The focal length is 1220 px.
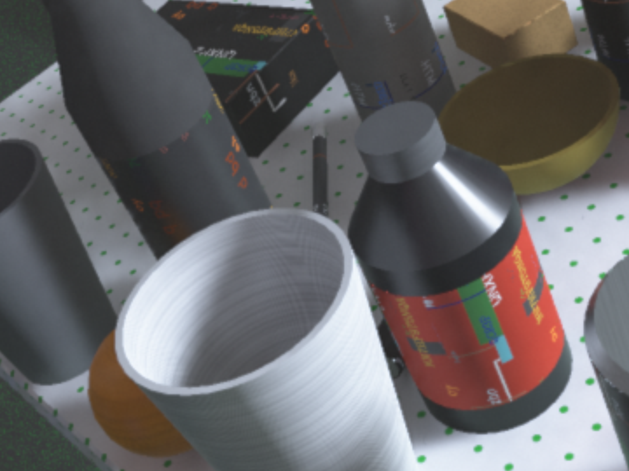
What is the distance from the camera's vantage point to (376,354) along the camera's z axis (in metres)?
0.429

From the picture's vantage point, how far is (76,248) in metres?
0.586

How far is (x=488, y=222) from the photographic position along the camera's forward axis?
432 mm

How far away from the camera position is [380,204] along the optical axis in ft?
1.433

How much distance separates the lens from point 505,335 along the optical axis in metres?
0.455

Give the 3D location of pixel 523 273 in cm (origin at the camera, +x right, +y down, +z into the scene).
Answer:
(7.7, 1.4, 45.0)

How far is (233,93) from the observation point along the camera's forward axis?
2.219 ft

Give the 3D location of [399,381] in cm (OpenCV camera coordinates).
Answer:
(3.6, 6.2, 52.5)

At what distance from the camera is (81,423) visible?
1.905 ft

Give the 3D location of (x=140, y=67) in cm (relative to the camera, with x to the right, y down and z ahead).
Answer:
(-7.1, -6.9, 49.6)

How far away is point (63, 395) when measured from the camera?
0.601 metres

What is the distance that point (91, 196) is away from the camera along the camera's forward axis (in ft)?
2.403
